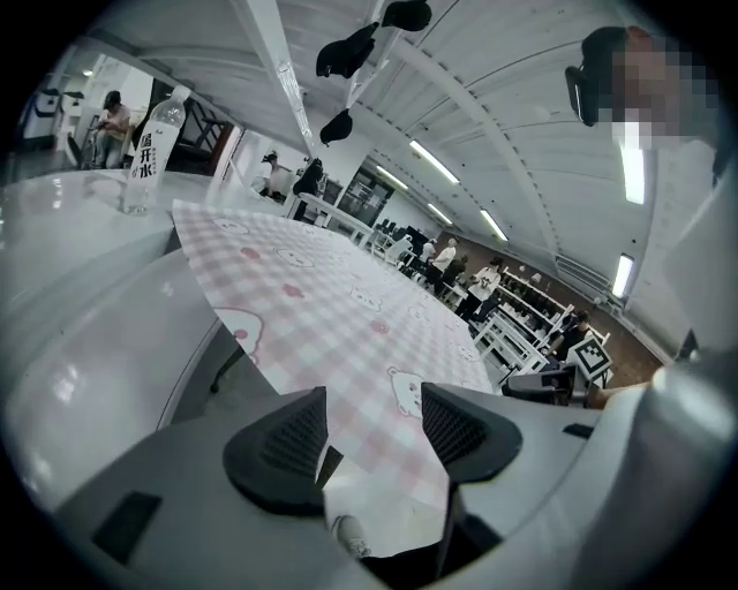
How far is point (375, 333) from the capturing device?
0.270m

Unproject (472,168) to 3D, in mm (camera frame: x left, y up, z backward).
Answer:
(-1876, 2363, -2522)

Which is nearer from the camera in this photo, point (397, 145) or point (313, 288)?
point (313, 288)

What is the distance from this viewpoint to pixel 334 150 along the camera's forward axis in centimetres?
342.1

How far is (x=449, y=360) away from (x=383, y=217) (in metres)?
4.607

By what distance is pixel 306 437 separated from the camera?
69 mm

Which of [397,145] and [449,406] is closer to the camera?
[449,406]

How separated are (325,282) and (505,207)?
420.8 centimetres

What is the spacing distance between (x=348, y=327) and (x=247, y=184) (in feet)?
4.972

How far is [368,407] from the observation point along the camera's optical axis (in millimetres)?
146

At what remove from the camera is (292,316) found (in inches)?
7.68

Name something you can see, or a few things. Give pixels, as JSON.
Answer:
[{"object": "nearby bottle", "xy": [151, 138]}]

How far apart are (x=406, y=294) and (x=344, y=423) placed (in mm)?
503

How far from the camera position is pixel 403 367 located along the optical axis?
0.766ft

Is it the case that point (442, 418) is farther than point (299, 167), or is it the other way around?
point (299, 167)

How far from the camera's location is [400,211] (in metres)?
4.366

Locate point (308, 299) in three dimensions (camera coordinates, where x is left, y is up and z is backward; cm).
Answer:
(9.1, -0.4, -24.7)

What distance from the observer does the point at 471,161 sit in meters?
2.375
